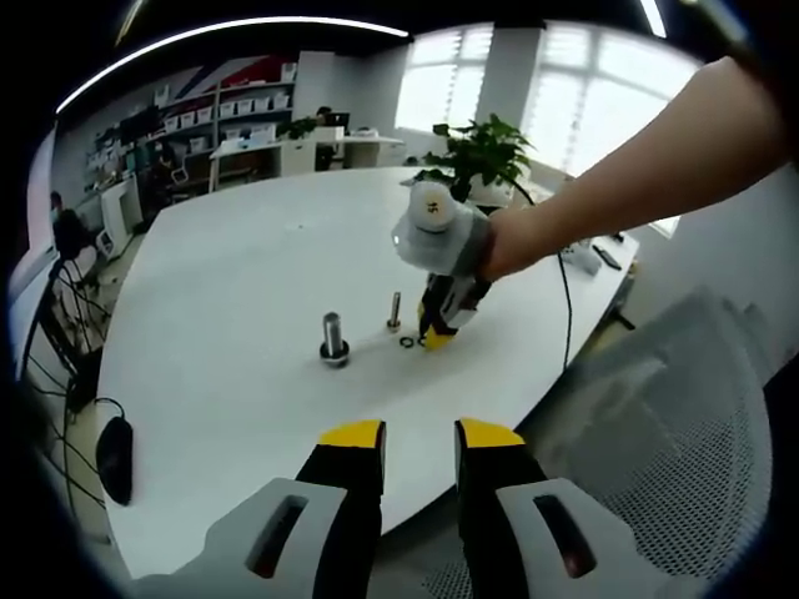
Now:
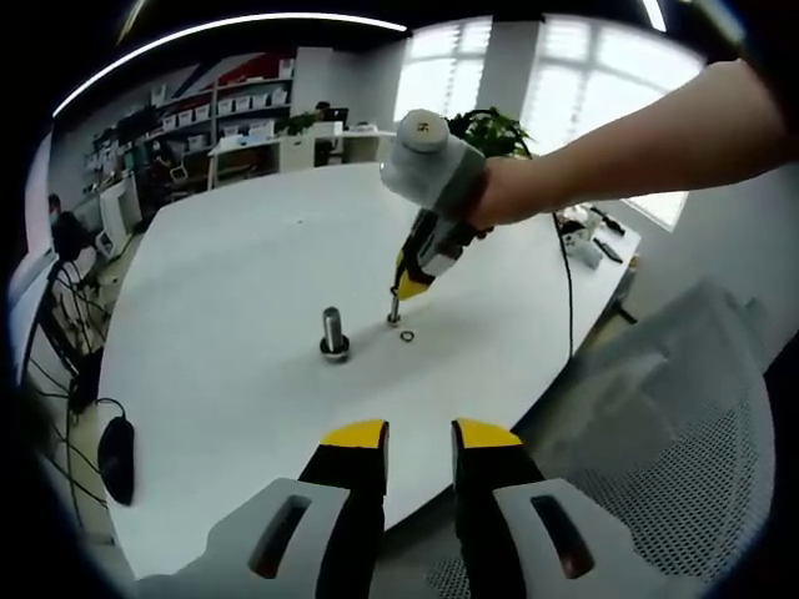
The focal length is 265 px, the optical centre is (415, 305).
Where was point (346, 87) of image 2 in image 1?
[348, 92]
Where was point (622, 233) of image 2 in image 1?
[621, 240]
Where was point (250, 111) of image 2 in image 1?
[252, 114]
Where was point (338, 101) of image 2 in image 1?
[340, 106]
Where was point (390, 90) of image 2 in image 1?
[391, 95]
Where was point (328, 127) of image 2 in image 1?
[330, 132]
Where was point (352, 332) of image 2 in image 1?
[352, 337]
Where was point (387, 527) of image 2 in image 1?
[387, 527]
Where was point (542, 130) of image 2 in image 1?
[542, 137]
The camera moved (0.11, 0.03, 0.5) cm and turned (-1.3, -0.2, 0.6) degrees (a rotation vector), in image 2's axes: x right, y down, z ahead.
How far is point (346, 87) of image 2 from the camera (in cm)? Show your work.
In image 1: (348, 92)
Lens distortion: too large to triangulate
Estimated depth ≈ 373.3 cm
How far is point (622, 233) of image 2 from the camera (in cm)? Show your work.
In image 1: (621, 240)
Lens distortion: too large to triangulate
Estimated depth ≈ 104.4 cm
